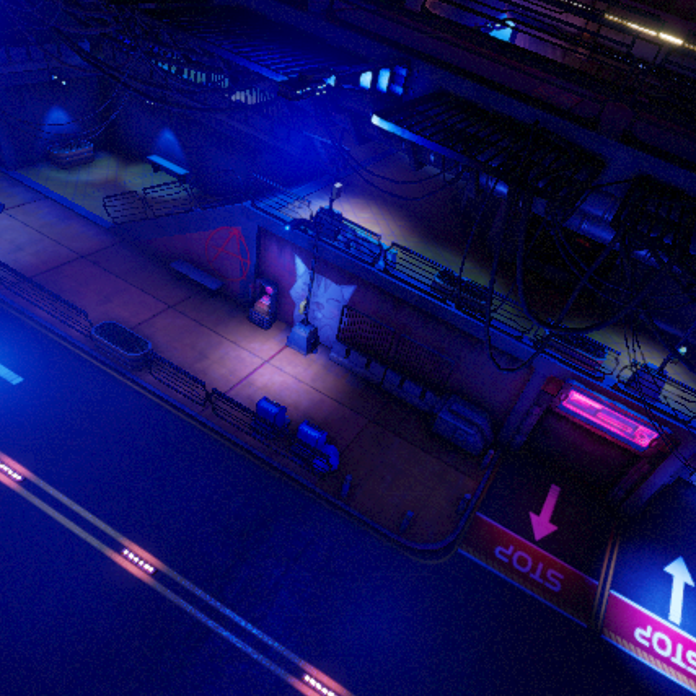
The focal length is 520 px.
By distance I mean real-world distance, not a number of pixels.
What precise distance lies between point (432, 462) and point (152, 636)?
10.6 m

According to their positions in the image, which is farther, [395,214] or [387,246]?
[395,214]

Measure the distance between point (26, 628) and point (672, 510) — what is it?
2107 cm

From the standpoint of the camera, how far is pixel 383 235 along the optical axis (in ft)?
73.8

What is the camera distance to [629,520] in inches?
732

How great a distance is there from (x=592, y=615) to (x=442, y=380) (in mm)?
9838

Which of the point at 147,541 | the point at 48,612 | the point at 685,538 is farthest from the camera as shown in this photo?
the point at 685,538

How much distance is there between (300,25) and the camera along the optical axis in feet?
31.7

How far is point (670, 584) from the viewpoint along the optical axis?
54.7 ft

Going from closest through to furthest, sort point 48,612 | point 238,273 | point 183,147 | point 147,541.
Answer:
point 48,612 → point 147,541 → point 238,273 → point 183,147

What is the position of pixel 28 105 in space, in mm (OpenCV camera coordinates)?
(-15424, -11586, 28671)

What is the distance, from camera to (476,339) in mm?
18833

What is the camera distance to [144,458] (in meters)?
17.4

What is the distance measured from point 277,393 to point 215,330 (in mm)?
4342

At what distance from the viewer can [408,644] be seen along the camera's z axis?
1390cm

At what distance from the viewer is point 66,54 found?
96.1ft

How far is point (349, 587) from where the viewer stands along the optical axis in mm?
14980

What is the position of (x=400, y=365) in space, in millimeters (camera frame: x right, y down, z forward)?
(2157, 816, 20774)

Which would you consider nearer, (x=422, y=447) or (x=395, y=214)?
(x=422, y=447)

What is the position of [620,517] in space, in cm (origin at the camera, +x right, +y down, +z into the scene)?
(1052, 656, 1863)

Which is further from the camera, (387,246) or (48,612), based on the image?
(387,246)

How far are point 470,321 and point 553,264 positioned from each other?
21.4 ft

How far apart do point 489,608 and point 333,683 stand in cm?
533
